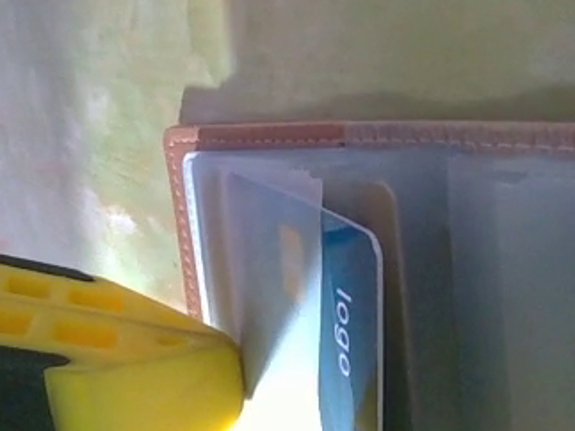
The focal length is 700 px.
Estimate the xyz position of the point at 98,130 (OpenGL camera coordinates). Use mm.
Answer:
(-50, 23, -191)

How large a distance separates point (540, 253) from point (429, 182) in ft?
0.06

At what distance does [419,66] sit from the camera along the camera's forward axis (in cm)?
9.3

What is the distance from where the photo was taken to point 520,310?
0.09 meters

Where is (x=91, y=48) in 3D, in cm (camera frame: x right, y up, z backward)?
(-4.9, 4.2, -18.1)

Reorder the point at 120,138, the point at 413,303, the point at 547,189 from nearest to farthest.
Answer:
the point at 547,189 → the point at 413,303 → the point at 120,138

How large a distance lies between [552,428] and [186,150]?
0.310 ft

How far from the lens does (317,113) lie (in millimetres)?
113

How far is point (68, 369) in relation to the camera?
102 millimetres

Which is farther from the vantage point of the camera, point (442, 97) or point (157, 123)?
point (157, 123)

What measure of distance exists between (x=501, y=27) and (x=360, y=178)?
0.03m

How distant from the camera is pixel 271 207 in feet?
0.40

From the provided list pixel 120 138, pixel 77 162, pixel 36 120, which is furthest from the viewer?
pixel 36 120

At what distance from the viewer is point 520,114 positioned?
81 mm

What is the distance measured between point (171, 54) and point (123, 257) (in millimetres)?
71

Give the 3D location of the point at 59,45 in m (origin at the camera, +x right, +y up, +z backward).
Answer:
(-0.063, 0.047, -0.199)

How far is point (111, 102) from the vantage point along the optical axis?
179 millimetres

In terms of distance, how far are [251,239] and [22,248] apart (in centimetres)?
18.2

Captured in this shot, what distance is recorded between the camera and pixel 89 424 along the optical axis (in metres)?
0.10

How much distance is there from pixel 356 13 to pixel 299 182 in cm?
2.9

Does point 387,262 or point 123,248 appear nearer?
point 387,262

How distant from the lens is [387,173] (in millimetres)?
98
